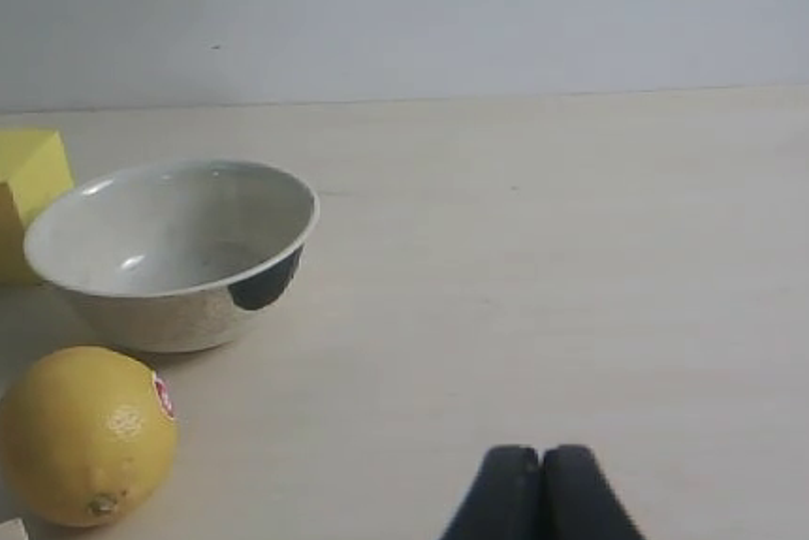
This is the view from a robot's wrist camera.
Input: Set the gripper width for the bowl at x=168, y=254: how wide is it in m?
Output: 0.110 meters
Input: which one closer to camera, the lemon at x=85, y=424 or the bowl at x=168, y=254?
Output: The lemon
